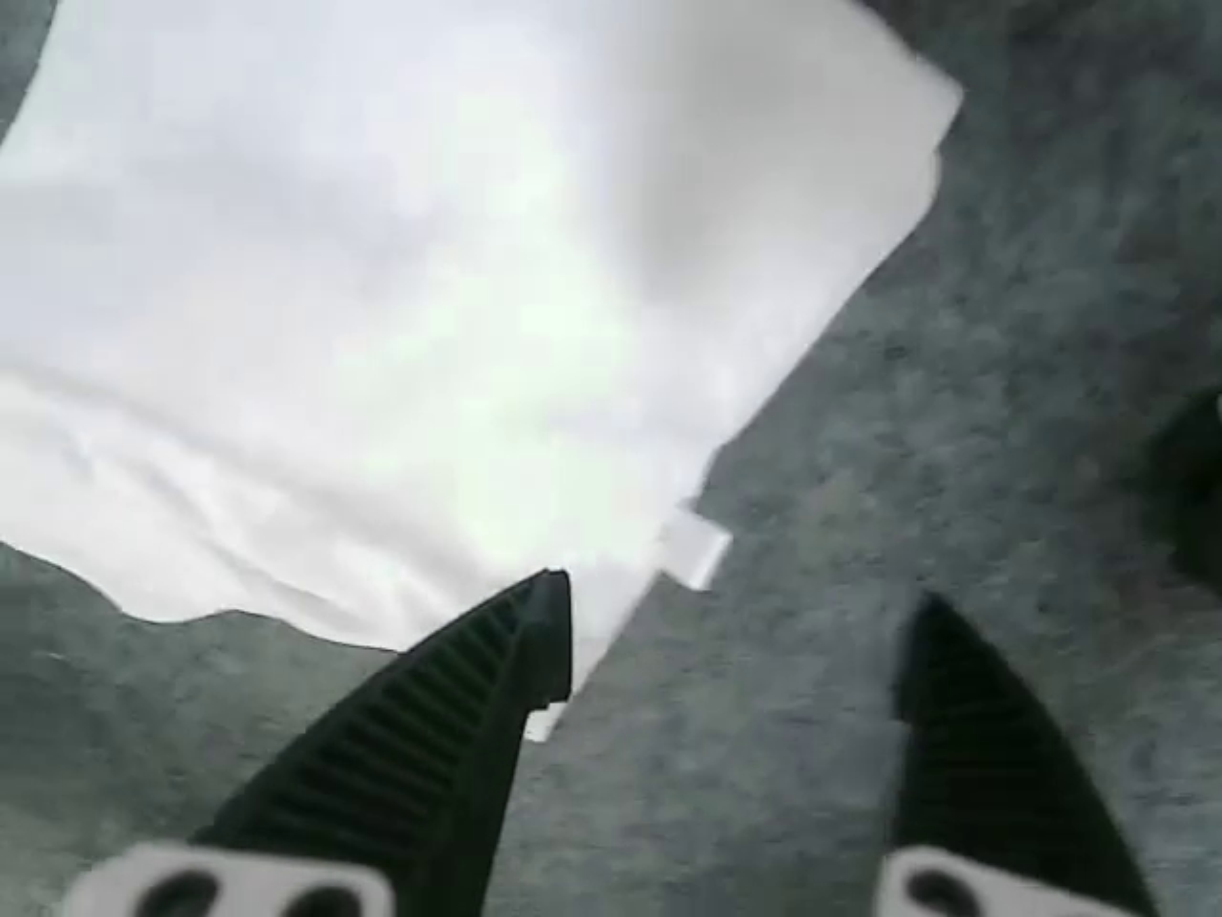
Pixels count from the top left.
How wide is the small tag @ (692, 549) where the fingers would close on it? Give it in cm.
1.5cm

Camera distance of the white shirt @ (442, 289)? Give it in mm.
186mm

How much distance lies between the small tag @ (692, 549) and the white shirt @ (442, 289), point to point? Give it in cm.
8.6cm

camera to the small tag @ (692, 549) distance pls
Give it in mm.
213mm

